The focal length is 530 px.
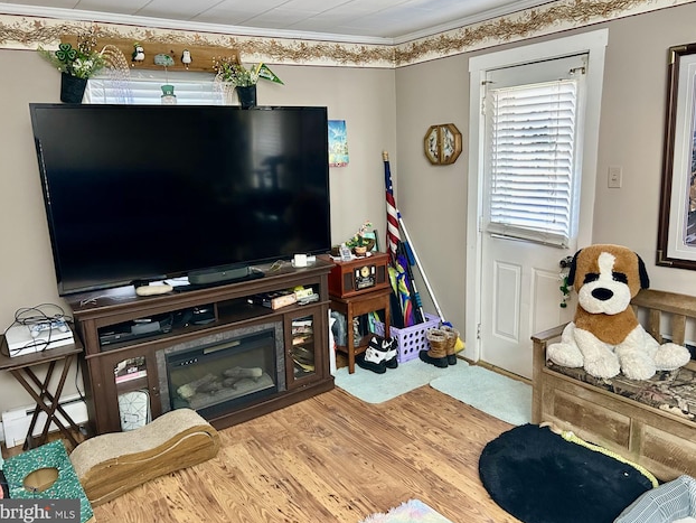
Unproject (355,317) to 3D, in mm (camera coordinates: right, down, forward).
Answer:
(52, 395, 3781)

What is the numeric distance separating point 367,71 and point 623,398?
281 cm

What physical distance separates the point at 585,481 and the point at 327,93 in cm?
289

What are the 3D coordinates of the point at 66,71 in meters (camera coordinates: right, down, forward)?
(-1.48, -1.00, 2.81)

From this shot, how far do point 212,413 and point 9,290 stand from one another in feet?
4.18

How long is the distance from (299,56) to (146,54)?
1037mm

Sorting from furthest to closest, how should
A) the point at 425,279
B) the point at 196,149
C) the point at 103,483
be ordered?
the point at 425,279, the point at 196,149, the point at 103,483

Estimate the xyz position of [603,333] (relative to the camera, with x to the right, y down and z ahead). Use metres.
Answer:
(1.29, 0.36, 2.69)

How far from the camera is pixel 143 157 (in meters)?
2.76

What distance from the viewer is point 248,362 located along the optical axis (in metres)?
3.20

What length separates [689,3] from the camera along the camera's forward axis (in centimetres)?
244

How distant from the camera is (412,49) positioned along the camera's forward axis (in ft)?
12.9

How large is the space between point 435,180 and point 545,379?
172 cm

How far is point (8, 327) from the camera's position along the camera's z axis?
2918mm

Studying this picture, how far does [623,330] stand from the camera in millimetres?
2649

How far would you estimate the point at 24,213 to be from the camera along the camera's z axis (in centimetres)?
287

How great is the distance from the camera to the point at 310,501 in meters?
2.43

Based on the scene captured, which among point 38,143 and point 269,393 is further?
point 269,393

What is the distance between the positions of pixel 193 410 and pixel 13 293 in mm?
1155

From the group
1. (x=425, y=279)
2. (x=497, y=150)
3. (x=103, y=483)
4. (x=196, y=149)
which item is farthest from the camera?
(x=425, y=279)

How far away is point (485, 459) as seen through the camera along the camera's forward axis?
2.64m

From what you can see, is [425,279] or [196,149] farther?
[425,279]

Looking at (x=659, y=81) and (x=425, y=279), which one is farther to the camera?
(x=425, y=279)
